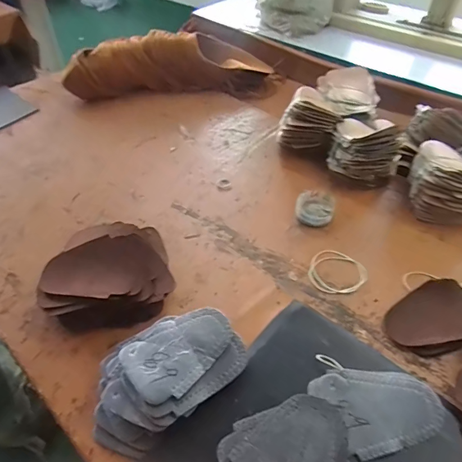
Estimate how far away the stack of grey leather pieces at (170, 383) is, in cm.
44.5
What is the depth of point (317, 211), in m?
0.648
